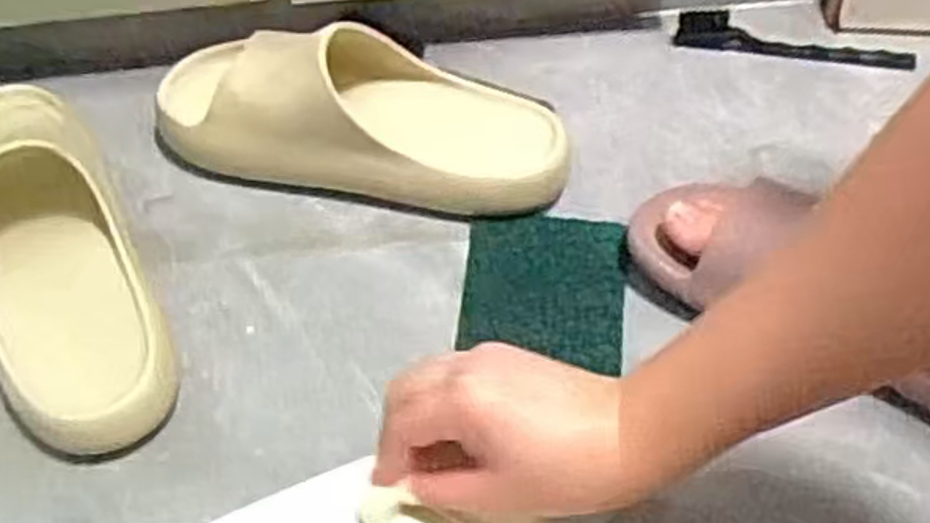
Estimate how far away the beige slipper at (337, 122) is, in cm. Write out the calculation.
Edge pixels: (160, 82), (568, 149)
Physical size across the view ≈ 26.4 cm
Apparent size = √((568 − 160)² + (149 − 82)²) = 413 px
Focal length ≈ 990 px
Distance from the camera = focal length × physical size ÷ apparent size = 990 × 26.4 ÷ 413 = 63.3 cm
